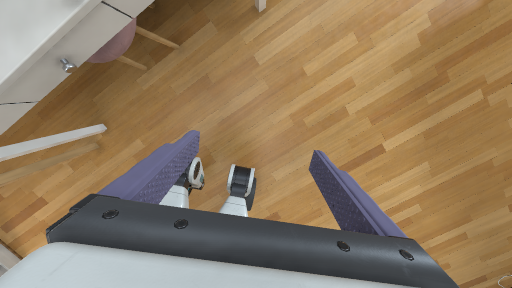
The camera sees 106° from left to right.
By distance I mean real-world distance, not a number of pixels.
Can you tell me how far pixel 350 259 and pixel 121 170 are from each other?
1553 mm

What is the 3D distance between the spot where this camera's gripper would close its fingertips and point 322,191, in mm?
78

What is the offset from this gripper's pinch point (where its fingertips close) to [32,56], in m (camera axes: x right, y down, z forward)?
(-0.460, -0.188, 0.192)

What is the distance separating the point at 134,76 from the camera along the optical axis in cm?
112.9

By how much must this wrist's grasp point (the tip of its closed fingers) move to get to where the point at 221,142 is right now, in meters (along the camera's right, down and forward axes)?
(-0.219, -0.017, 1.022)

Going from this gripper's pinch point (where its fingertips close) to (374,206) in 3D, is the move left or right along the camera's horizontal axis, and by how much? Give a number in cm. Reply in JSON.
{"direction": "right", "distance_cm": 7.3}

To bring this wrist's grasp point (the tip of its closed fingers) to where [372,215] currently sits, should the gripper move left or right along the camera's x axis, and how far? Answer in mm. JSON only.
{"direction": "right", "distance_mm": 66}

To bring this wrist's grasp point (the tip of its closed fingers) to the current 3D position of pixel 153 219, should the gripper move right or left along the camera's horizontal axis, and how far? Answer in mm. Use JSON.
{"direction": "left", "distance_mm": 36}

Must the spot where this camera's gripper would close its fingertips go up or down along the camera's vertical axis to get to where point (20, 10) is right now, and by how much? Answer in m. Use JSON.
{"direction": "up", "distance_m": 0.263}

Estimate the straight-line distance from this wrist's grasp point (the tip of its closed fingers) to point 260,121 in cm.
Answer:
99.0

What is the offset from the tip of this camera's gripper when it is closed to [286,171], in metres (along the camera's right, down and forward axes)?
(0.201, 0.173, 1.068)

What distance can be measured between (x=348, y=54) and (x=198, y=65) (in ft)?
2.756

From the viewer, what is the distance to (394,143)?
1.208 m

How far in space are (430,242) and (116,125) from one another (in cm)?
230.3

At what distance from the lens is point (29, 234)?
4.808 ft

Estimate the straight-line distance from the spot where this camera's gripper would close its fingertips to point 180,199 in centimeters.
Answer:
67.6

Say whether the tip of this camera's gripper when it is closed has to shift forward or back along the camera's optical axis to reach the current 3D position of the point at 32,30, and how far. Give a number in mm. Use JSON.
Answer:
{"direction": "forward", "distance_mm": 172}

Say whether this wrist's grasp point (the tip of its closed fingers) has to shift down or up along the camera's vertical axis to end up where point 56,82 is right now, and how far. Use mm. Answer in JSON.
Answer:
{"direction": "up", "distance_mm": 177}

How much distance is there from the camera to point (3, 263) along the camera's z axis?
1437mm

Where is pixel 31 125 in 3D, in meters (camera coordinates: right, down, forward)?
(-1.417, -0.117, 1.225)
